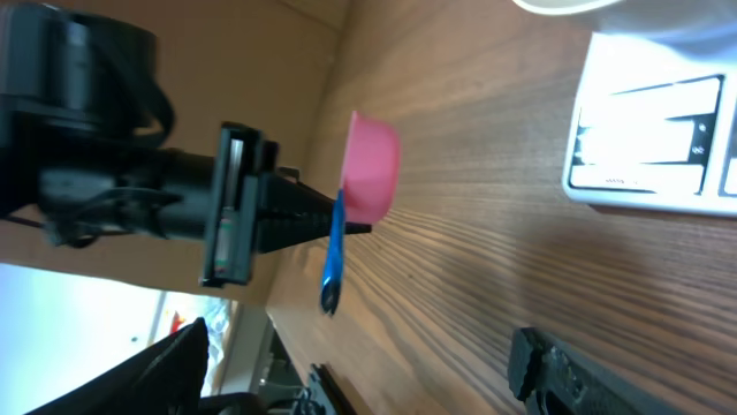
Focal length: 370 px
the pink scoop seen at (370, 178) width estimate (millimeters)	34
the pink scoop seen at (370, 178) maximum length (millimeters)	65
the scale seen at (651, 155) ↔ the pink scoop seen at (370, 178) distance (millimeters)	148
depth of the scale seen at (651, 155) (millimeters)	188
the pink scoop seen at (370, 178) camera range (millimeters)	227
